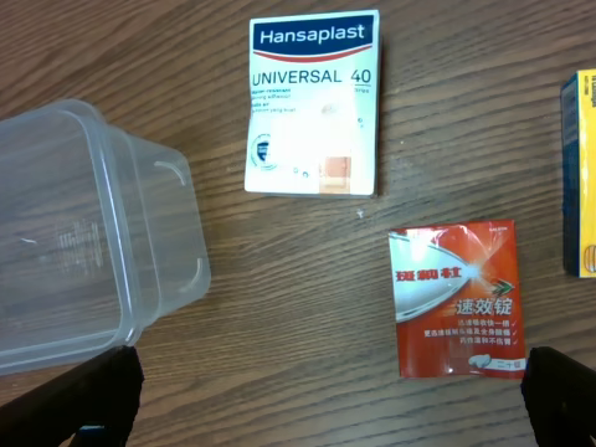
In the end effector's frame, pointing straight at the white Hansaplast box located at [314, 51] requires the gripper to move up.
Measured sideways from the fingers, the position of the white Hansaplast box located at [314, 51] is 0.8 cm to the left.
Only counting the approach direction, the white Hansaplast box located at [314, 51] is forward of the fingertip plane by 18.3 cm.
